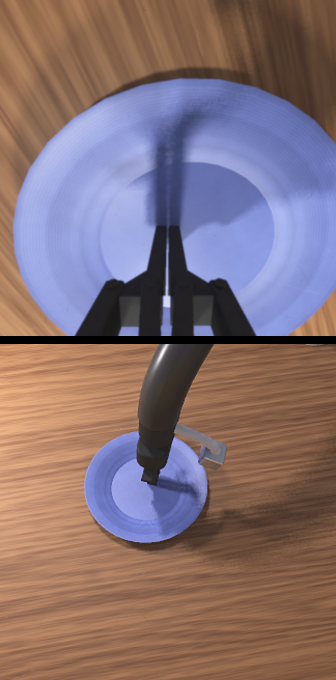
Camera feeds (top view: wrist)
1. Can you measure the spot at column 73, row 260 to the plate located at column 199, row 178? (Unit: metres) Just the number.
0.093
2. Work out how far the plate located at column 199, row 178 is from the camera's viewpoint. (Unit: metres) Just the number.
0.123
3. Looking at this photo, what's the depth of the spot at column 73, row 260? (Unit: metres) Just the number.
0.133
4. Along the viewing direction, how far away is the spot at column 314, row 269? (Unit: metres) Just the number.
0.134
